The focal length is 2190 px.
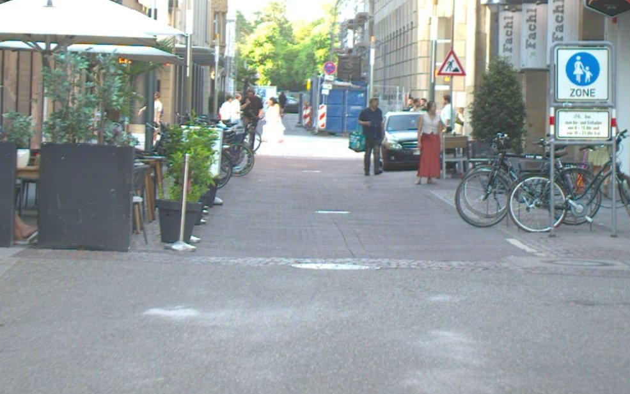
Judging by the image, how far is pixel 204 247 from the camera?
21.7 meters

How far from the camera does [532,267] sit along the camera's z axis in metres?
20.8

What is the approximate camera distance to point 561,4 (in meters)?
48.2

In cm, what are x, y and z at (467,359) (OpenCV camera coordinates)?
(92, 98, 1339)

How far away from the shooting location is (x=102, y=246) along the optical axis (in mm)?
20679

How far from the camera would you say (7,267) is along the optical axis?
61.3 ft

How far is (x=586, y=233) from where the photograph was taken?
26.3 m

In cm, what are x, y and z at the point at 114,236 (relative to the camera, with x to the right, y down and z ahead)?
(-189, 37, 2069)

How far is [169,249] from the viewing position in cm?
2168

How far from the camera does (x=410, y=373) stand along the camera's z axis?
12600 mm

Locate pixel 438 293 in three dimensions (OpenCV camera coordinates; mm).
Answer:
(974, 753, 17463)

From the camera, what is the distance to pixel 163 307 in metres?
16.2
